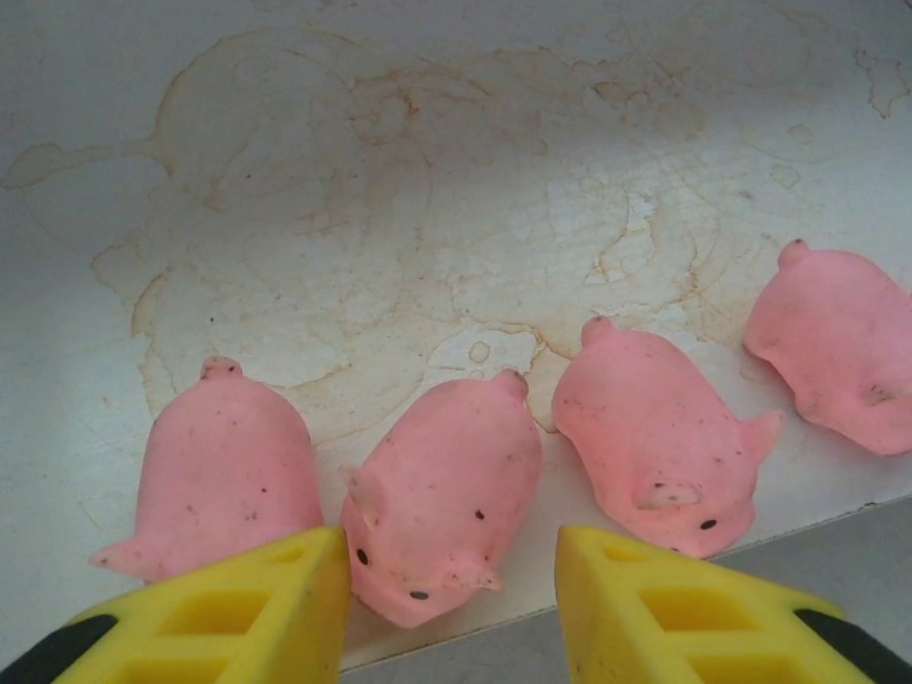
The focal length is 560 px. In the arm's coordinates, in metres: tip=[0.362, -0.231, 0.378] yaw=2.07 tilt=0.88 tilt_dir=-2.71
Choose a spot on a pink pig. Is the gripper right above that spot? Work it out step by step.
Pink pig: at (673, 462)
Going straight down, the gripper lands at: (452, 555)
Offset right in the picture ≈ 0.039 m
Offset up in the picture ≈ 0.015 m
Picture right, in the arm's axes = (cos(yaw), sin(yaw)) = (cos(2.07), sin(2.07)) = (-0.479, 0.878)
Picture up, in the arm's axes = (-sin(yaw), cos(yaw)) = (-0.878, -0.479)
Move = offset right × picture right + offset up × picture up = 0.039 × (-0.479, 0.878) + 0.015 × (-0.878, -0.479) = (-0.032, 0.027) m
New position = tip + move = (0.362, -0.231) + (-0.032, 0.027) = (0.330, -0.204) m
Length of the move = √((-0.032)² + 0.027²) = 0.042 m
Lined up (within 0.02 m)? 0.042 ≥ 0.02, so no
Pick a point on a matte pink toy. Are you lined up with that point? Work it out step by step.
Matte pink toy: at (230, 476)
Going straight down, the gripper lands at: (452, 555)
Offset right in the picture ≈ -0.038 m
Offset up in the picture ≈ 0.013 m
Picture right, in the arm's axes = (cos(yaw), sin(yaw)) = (cos(2.07), sin(2.07)) = (-0.479, 0.878)
Picture up, in the arm's axes = (-sin(yaw), cos(yaw)) = (-0.878, -0.479)
Move = offset right × picture right + offset up × picture up = -0.038 × (-0.479, 0.878) + 0.013 × (-0.878, -0.479) = (0.007, -0.040) m
New position = tip + move = (0.362, -0.231) + (0.007, -0.040) = (0.369, -0.271) m
Length of the move = √(0.007² + (-0.040)²) = 0.041 m
Lined up (within 0.02 m)? 0.041 ≥ 0.02, so no
